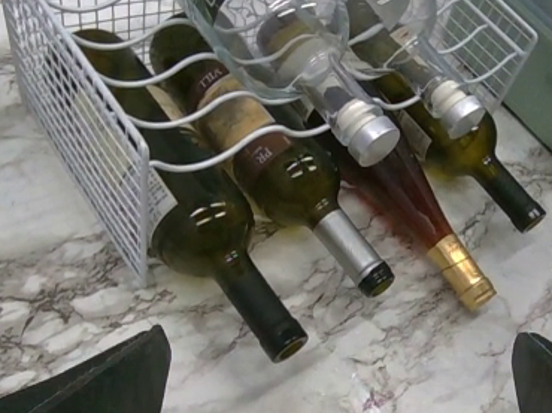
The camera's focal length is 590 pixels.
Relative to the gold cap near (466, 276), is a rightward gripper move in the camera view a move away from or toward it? toward
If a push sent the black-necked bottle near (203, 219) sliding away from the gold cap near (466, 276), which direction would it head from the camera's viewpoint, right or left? left
